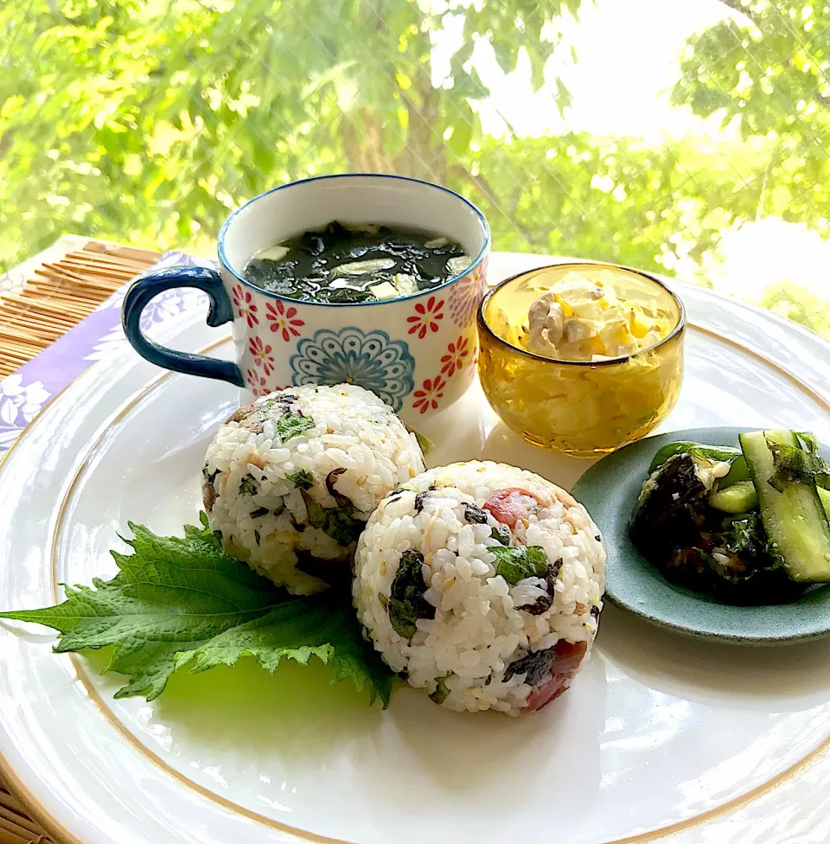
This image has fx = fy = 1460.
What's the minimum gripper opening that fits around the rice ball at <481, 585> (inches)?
2.8 inches.
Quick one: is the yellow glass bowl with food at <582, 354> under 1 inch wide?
No.
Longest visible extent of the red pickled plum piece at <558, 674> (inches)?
0.9 inches.
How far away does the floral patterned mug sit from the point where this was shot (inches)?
18.9 inches.
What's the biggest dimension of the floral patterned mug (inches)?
4.9 inches.
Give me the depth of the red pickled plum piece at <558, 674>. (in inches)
15.8 inches.
